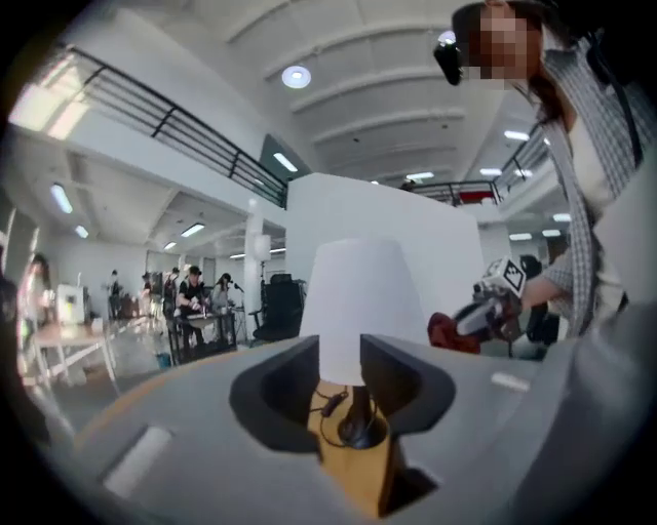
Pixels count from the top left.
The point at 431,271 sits 2214 millimeters from the camera.
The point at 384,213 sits 2571 millimeters from the camera.
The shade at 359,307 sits 165 millimeters from the camera.
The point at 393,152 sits 4621 millimeters from the camera.
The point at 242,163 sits 2479 millimeters from the camera.
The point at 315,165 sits 4885 millimeters from the camera.
